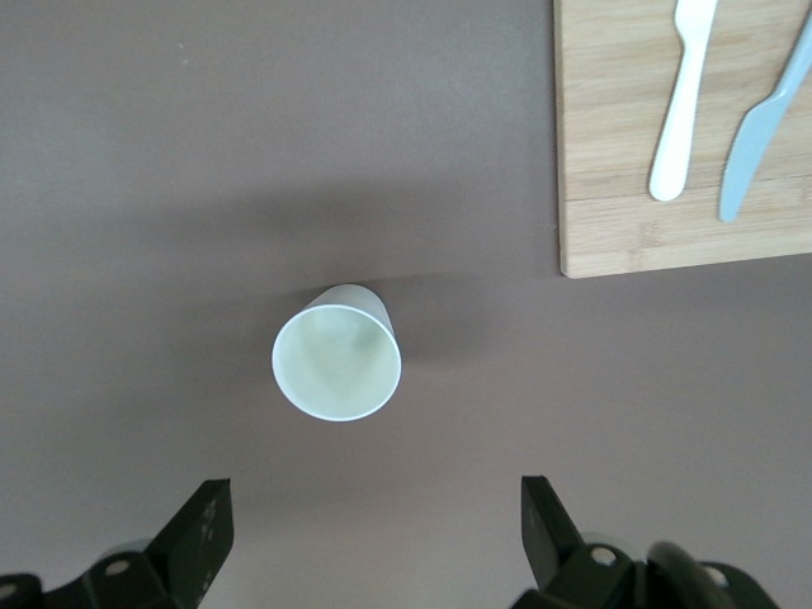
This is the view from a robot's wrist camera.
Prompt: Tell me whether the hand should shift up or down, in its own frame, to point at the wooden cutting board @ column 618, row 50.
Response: up

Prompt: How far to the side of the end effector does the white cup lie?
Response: 4.3 cm to the left

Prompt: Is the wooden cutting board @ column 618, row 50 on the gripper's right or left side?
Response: right

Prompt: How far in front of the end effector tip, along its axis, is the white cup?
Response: 20.7 cm

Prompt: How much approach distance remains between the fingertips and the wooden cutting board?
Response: 16.2 cm

